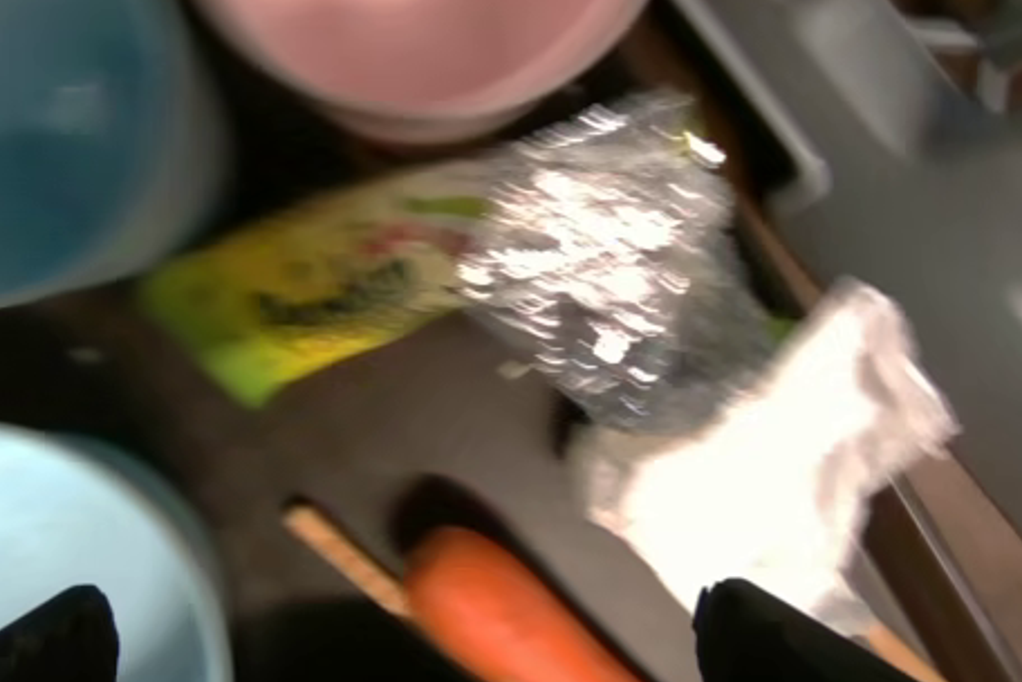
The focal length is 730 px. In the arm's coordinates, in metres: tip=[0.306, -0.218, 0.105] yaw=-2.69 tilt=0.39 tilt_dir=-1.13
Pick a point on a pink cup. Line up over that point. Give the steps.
Pink cup: pixel (426, 45)
Where the gripper would land: (403, 456)
Offset right in the picture ~ 0.005 m
Offset up in the picture ~ 0.111 m
Picture right, in the arm's axes = (cos(yaw), sin(yaw)) = (cos(-2.69), sin(-2.69)) = (-0.900, -0.436)
Picture up, in the arm's axes = (-sin(yaw), cos(yaw)) = (0.436, -0.900)
Move = offset right * picture right + offset up * picture up = 0.005 * (-0.900, -0.436) + 0.111 * (0.436, -0.900) = (0.044, -0.102) m
Goal = tip + move = (0.306, -0.218) + (0.044, -0.102) = (0.350, -0.320) m
Length of the move = sqrt(0.044**2 + (-0.102)**2) = 0.111 m
Already lined up (within 0.02 m)? 0.111 >= 0.02, so no
